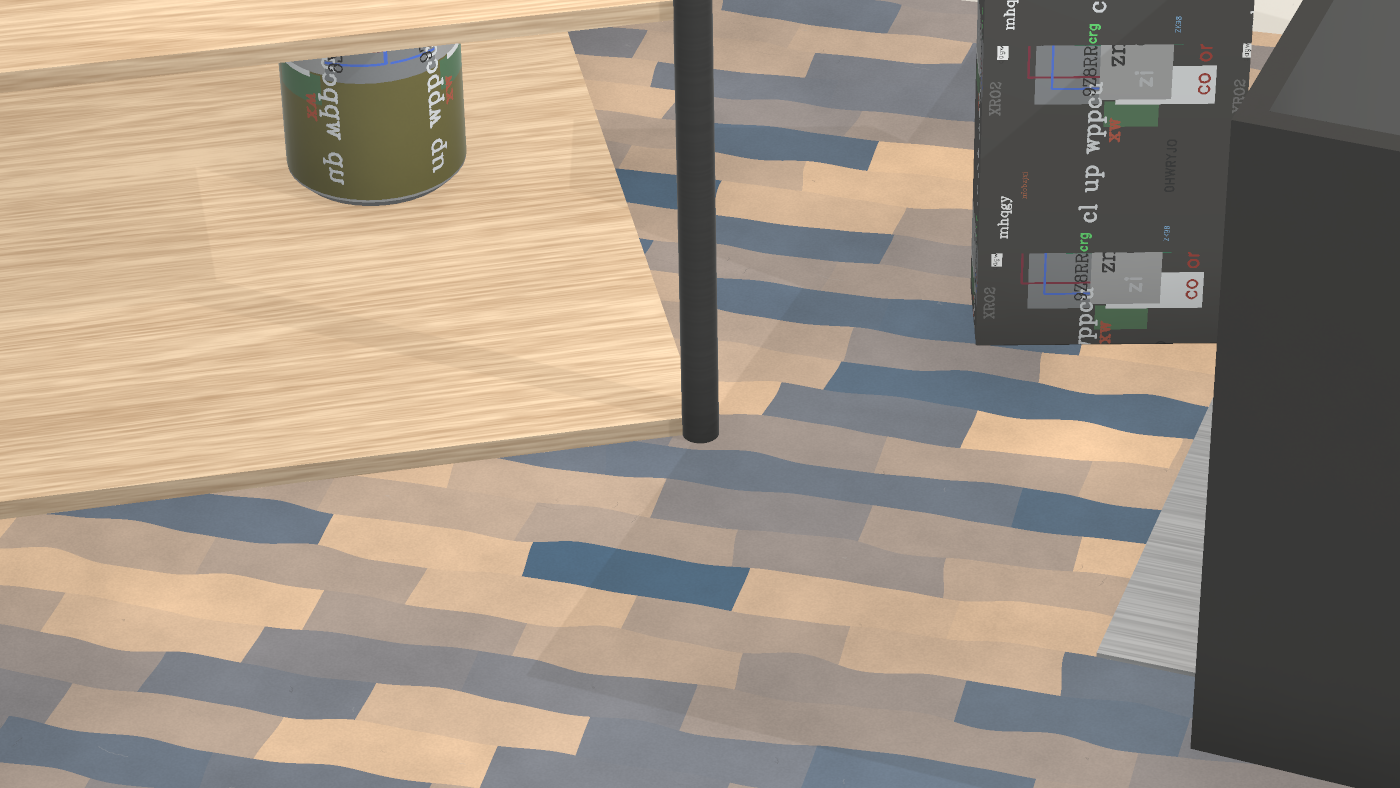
Input: What's the length of the vector from the point at [756, 369] to the point at [874, 465]? Give it in metres. Reply in plain English.
Output: Just about 0.07 meters.
Input: What is the true 3D distance from the point at [605, 87] to the point at [490, 612]? Give it in metres. Reply in plain English.
Output: approx 0.33 meters
Input: How far does the point at [756, 369] lie from the point of view of this shot? Give it in metres. Reply in plain English.
Output: The depth is 1.43 meters.
Input: Let me check the distance from the point at [19, 477] to the point at [719, 154]. Give it in metres. Reply in plain English.
Output: Roughly 0.31 meters.
